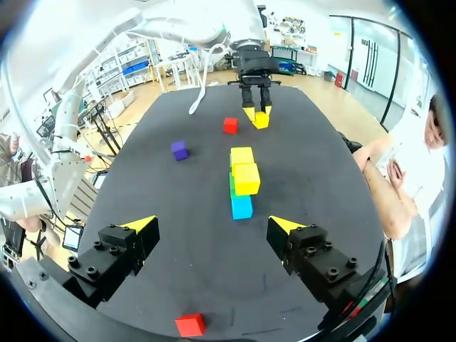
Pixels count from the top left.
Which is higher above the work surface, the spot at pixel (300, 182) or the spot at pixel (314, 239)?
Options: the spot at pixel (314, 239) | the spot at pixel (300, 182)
the spot at pixel (314, 239)

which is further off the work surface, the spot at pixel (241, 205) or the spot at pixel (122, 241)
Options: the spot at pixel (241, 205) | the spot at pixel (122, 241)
the spot at pixel (122, 241)

